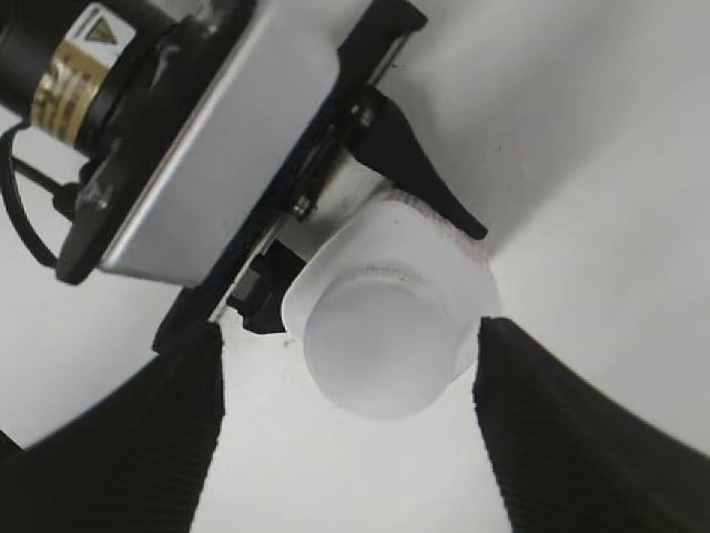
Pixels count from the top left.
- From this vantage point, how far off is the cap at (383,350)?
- 13.4 cm
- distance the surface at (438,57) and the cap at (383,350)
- 15.2 cm
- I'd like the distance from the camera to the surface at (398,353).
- 13.4 cm
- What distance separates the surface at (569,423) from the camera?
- 7.9 cm
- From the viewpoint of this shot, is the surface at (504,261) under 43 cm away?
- yes
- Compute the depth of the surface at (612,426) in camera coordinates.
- 7.8 cm
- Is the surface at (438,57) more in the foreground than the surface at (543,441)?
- no
